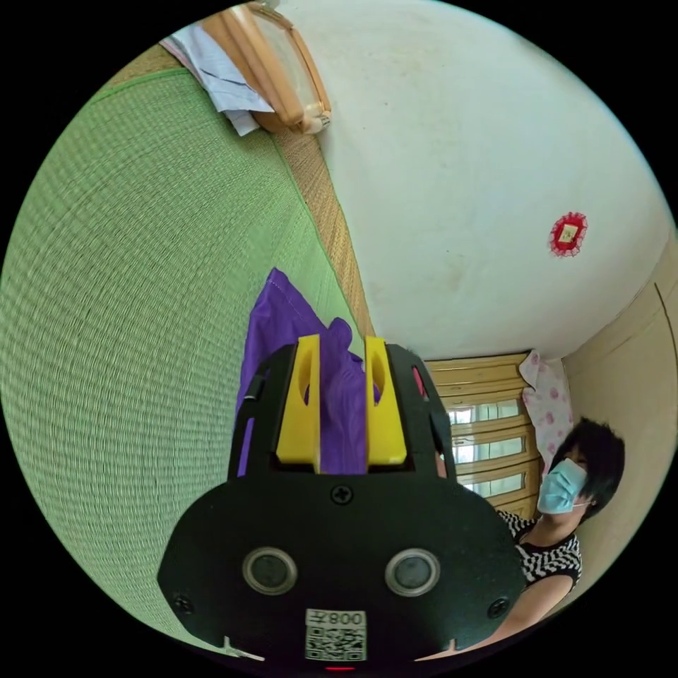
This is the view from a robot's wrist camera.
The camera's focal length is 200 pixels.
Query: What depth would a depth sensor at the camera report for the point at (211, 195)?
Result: Roughly 5.8 inches.
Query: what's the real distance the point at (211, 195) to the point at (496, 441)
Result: Roughly 96.9 inches in a straight line.
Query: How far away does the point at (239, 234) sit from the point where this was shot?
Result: Its depth is about 7.8 inches.
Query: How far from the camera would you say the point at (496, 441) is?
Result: Around 59.5 inches.
